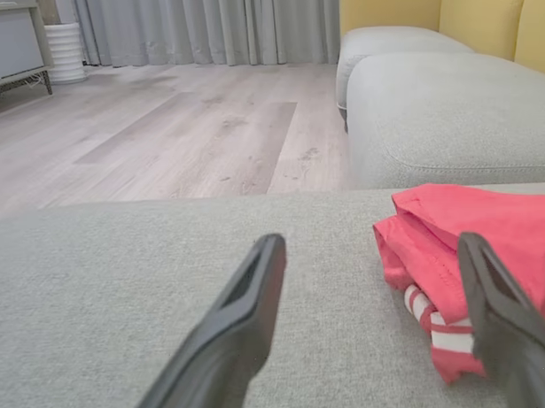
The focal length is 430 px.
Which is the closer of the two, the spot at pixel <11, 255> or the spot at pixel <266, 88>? spot at pixel <11, 255>
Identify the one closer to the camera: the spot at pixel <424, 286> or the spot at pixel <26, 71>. spot at pixel <424, 286>
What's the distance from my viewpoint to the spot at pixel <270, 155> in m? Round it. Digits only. 1.6
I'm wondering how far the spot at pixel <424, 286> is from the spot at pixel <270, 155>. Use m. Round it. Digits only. 1.5
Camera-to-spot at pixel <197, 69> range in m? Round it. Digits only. 3.5
